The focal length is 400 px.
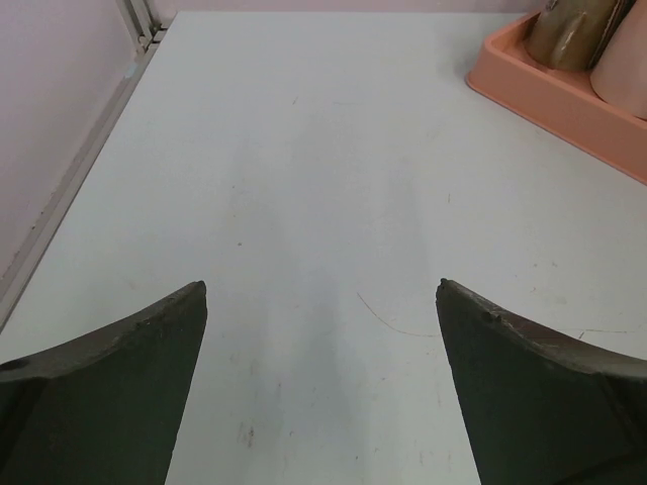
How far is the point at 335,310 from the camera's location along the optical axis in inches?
9.94

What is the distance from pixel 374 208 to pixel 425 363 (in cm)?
12.0

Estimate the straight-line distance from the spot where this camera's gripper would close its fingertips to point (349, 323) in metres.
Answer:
0.10

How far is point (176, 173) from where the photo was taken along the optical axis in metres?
0.33

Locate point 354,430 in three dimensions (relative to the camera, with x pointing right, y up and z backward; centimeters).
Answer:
(1.5, -10.0, -21.2)

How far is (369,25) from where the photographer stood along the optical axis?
45.2cm

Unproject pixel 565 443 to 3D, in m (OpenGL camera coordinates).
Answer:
(0.043, -0.036, -0.071)

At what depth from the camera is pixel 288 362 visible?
23.4cm

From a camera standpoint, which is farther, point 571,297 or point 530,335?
point 571,297

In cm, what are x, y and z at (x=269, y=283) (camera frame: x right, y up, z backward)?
(-3.9, -2.5, -26.5)

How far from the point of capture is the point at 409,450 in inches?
8.13

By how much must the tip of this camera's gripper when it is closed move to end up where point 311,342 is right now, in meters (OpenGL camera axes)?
(-0.007, -0.041, -0.092)

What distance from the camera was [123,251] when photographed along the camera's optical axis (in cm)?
28.2

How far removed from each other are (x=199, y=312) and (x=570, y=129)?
1.103 feet

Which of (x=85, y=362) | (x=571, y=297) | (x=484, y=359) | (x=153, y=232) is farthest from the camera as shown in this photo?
(x=153, y=232)

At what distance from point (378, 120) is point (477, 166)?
9.7 centimetres

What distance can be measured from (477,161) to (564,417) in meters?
0.29

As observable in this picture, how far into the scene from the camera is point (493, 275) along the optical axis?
26.4 centimetres

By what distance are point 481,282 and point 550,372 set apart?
7.70 inches

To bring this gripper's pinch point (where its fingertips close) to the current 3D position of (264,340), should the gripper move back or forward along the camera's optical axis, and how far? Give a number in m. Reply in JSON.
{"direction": "forward", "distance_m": 0.093}

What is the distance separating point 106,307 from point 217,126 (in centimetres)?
18.5

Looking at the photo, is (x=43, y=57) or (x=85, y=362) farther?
(x=43, y=57)

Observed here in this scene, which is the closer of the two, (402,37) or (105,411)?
(105,411)

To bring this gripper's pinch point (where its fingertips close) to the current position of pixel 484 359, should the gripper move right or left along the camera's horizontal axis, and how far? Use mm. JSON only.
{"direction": "right", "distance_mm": 45}

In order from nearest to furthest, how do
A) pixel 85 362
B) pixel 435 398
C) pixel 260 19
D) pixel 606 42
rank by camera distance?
pixel 85 362, pixel 435 398, pixel 606 42, pixel 260 19

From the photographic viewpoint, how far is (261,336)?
0.800 ft

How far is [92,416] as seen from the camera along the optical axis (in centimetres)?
7.8
